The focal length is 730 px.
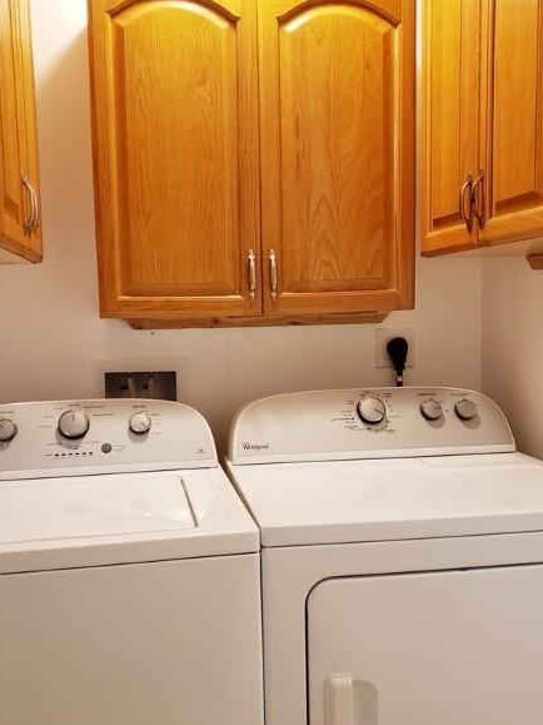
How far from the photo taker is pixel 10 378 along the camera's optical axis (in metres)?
1.93

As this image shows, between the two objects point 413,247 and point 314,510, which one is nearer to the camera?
point 314,510

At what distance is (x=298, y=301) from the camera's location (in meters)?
1.79

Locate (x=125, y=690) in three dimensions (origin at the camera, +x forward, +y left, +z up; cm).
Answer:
(121, 25, -56)

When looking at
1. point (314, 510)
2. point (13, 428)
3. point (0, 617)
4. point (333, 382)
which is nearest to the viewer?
point (0, 617)

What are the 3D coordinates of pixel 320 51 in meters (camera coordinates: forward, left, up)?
(1.77, -0.12, 0.74)

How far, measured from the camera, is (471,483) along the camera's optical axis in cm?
159

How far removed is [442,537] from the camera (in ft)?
4.33

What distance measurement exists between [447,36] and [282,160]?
0.47 meters

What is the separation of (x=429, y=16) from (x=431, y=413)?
98 centimetres

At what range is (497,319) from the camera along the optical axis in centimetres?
210

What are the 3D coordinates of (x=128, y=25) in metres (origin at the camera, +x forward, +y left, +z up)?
(1.70, 0.33, 0.77)

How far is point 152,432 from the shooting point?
1.78 m

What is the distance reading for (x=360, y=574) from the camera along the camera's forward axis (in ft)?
4.26

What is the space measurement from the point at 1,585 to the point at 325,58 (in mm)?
1374

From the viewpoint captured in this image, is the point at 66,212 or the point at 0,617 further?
the point at 66,212

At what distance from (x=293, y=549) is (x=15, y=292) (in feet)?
3.63

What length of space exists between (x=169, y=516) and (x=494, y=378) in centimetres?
116

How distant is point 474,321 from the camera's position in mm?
2187

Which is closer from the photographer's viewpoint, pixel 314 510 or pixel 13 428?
pixel 314 510

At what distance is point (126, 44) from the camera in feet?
5.56

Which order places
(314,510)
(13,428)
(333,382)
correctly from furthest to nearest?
(333,382) → (13,428) → (314,510)

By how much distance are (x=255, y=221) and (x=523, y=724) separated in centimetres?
122
